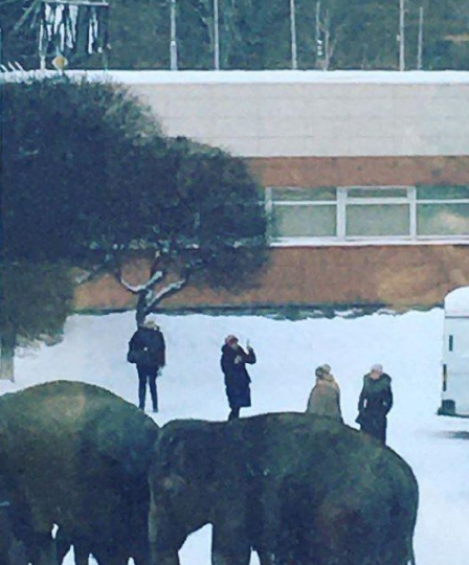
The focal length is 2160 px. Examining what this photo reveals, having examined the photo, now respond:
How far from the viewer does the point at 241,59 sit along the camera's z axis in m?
73.6

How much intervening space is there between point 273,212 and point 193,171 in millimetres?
5643

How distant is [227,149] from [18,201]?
7536 millimetres

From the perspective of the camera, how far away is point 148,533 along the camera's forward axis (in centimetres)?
1716

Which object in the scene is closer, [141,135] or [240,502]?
[240,502]

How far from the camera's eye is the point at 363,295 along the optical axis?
41.0 meters

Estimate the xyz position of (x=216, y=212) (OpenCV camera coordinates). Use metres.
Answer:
(-0.29, -1.11, 34.46)

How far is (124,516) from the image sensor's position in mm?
17236

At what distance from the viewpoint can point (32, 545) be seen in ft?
56.9

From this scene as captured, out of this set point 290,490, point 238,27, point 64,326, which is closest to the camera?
point 290,490

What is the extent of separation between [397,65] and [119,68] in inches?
390

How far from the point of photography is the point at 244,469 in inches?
637

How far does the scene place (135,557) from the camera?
1732 cm

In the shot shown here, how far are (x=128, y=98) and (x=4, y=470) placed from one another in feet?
66.2

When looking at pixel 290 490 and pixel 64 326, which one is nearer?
pixel 290 490

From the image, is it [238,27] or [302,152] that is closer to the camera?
[302,152]

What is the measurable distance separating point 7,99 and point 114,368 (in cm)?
459

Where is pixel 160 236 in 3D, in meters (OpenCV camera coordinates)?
(-1.16, -0.72, 33.99)

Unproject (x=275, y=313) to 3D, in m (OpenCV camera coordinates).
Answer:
(0.77, 0.57, 40.20)

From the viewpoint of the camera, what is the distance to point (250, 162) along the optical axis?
40169 mm

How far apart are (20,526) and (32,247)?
598 inches

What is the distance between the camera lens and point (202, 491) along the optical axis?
1633 cm

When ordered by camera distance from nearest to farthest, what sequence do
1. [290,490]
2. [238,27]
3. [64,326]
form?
[290,490]
[64,326]
[238,27]
